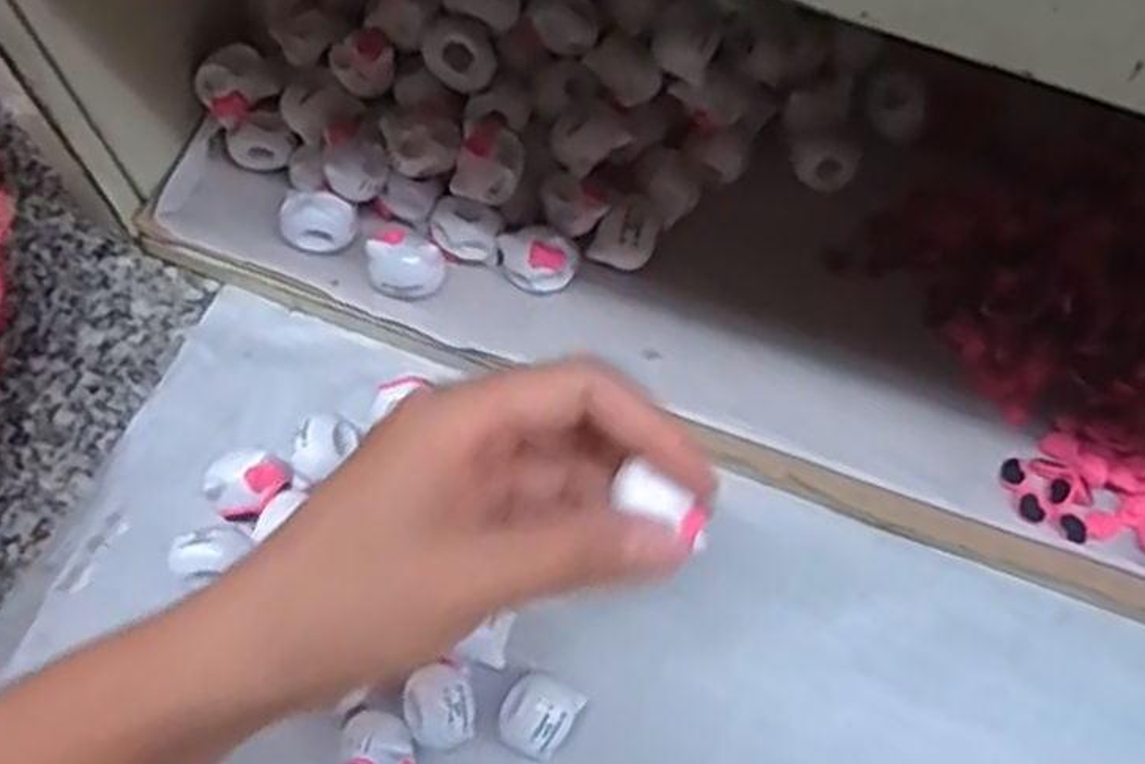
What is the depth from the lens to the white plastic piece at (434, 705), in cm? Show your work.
Opposite edges: (439, 661), (439, 750)
Physical size across the view ≈ 2.7 cm
Size in pixels = 750 - 661 = 89 px
Focal length ≈ 1060 px
Distance = focal length × physical size / size in pixels = 1060 × 2.7 / 89 = 32.2 cm
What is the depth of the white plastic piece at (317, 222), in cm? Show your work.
Opposite edges: (277, 222), (357, 222)
Physical size across the view ≈ 2.8 cm
Size in pixels = 357 - 277 = 80 px
Distance = focal length × physical size / size in pixels = 1060 × 2.8 / 80 = 37.1 cm
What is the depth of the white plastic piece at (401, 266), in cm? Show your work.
Opposite edges: (366, 262), (447, 262)
Physical size across the view ≈ 2.8 cm
Size in pixels = 447 - 366 = 81 px
Distance = focal length × physical size / size in pixels = 1060 × 2.8 / 81 = 36.6 cm
